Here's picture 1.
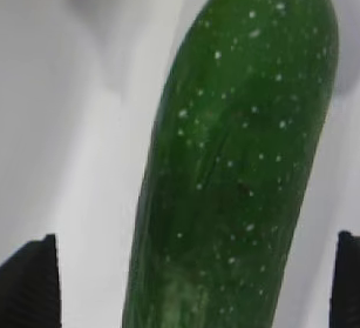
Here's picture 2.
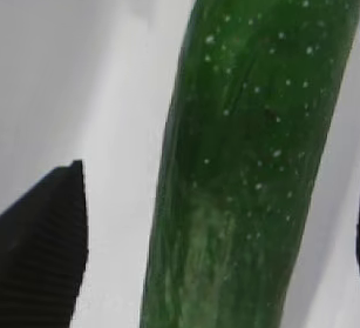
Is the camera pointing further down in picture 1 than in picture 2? No.
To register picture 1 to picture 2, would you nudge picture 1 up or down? Up.
